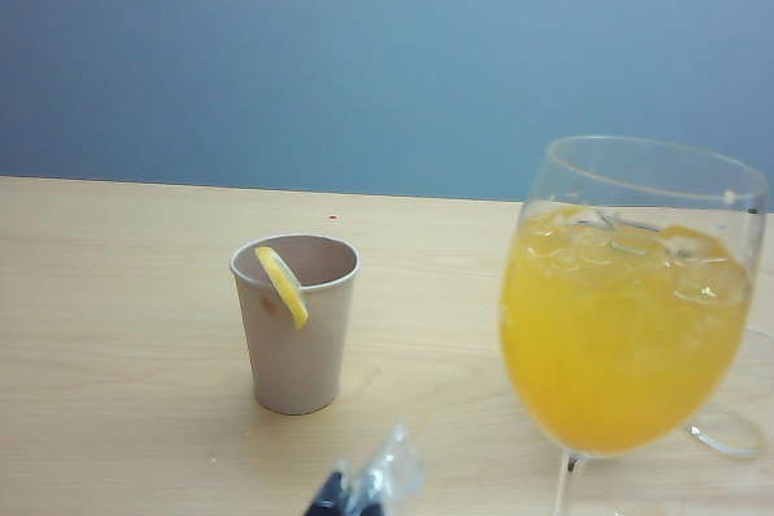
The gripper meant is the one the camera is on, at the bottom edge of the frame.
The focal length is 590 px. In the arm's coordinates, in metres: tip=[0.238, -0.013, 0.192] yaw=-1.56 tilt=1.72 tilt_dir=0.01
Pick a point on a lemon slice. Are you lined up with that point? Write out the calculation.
Lemon slice: pixel (283, 278)
Where the gripper would land if lowered vertically: below the picture
Gap right in the picture ≈ -0.050 m
Gap up in the picture ≈ 0.192 m
Picture right, in the arm's axes = (cos(yaw), sin(yaw)) = (cos(-1.56), sin(-1.56)) = (0.011, -1.000)
Picture up, in the arm's axes = (-sin(yaw), cos(yaw)) = (1.000, 0.011)
Move = gap right × picture right + gap up × picture up = -0.050 × (0.011, -1.000) + 0.192 × (1.000, 0.011) = (0.191, 0.052) m
Goal = tip + move = (0.238, -0.013) + (0.191, 0.052) = (0.429, 0.039) m
Distance to move = √(0.191² + 0.052²) = 0.198 m
Lined up (within 0.02 m)? 0.198 ≥ 0.02, so no
